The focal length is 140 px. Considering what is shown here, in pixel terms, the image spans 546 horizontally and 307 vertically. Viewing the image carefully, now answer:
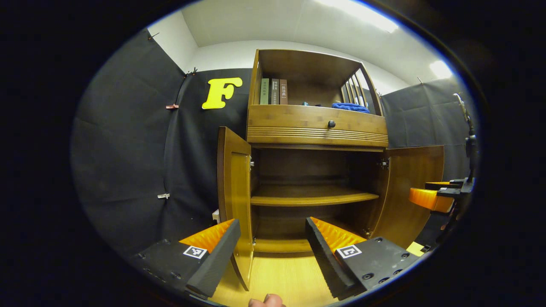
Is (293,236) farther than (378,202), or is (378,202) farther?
(293,236)

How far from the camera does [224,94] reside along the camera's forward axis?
1.047 feet

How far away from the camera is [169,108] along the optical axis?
0.888ft

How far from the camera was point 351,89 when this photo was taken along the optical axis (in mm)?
230

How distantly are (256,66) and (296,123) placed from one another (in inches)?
5.51

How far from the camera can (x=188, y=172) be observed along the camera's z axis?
0.955 feet

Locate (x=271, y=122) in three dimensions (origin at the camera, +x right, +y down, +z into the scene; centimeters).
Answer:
(-0.1, -4.4, 15.3)

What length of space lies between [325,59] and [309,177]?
27.9cm

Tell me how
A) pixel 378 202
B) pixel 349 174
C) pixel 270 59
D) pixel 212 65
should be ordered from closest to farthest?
1. pixel 378 202
2. pixel 270 59
3. pixel 349 174
4. pixel 212 65

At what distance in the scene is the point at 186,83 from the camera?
307 mm

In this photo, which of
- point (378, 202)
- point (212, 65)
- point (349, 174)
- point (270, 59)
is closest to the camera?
point (378, 202)

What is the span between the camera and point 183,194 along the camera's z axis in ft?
0.926

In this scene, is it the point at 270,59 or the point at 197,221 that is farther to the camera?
the point at 197,221

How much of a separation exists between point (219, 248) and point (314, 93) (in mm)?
352

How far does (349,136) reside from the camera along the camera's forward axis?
0.143 metres

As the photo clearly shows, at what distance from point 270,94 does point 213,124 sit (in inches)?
6.43

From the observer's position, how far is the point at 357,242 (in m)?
0.065

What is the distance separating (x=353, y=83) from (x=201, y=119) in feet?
1.208

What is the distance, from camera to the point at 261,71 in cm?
22.7

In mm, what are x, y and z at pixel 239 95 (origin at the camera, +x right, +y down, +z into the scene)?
(-85, -179, 321)

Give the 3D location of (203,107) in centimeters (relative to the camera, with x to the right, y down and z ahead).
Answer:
(-18.2, -14.6, 30.9)

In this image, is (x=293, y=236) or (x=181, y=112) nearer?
(x=293, y=236)

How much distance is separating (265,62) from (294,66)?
0.200 ft
